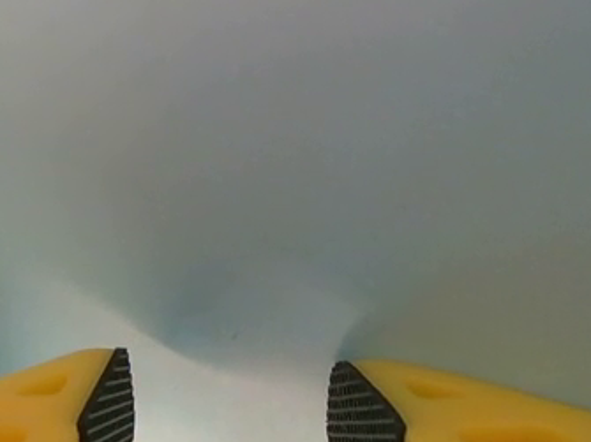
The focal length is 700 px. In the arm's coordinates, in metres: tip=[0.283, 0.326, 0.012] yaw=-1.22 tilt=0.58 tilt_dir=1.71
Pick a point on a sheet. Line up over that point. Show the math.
Sheet: pixel (381, 14)
Spot straight below the gripper: (263, 360)
Offset right in the image ≈ 0.015 m
Offset up in the image ≈ 0.050 m
Image right, in the arm's axes = (cos(yaw), sin(yaw)) = (cos(-1.22), sin(-1.22)) = (0.344, -0.939)
Image up, in the arm's axes = (-sin(yaw), cos(yaw)) = (0.939, 0.344)
Move = offset right · image right + offset up · image up = 0.015 · (0.344, -0.939) + 0.050 · (0.939, 0.344) = (0.052, 0.003) m
Goal = tip + move = (0.283, 0.326) + (0.052, 0.003) = (0.335, 0.329) m
Distance to move = √(0.052² + 0.003²) = 0.052 m
Lined up before moving (within 0.02 m)? 0.052 ≥ 0.02, so no
